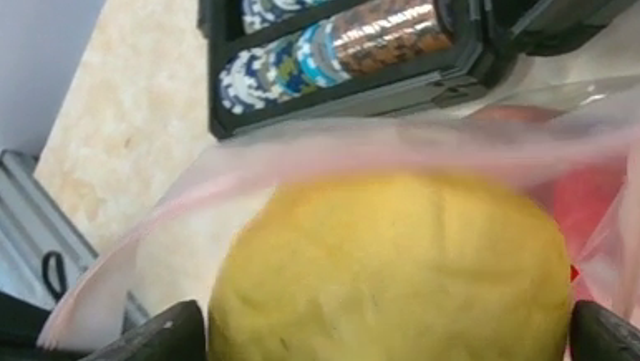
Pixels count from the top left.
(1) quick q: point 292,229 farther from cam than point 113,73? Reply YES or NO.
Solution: NO.
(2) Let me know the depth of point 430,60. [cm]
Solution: 38.5
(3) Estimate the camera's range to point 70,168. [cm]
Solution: 70.4
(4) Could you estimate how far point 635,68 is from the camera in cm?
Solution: 36.1
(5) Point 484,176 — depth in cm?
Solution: 13.7
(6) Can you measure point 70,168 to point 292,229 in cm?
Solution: 61.5
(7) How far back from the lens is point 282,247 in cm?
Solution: 13.2
